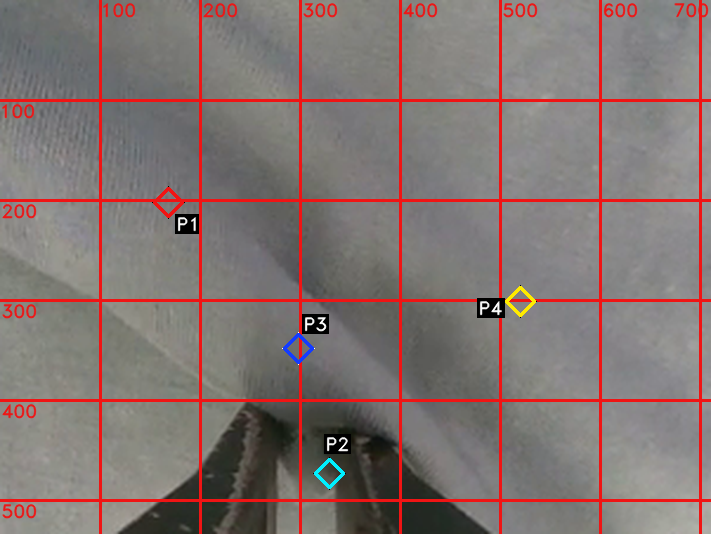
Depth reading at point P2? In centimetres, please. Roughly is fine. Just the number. 15
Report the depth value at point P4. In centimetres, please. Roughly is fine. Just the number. 15
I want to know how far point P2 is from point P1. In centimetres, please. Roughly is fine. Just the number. 5
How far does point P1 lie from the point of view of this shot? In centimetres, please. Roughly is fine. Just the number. 13
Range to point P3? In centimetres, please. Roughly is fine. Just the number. 14
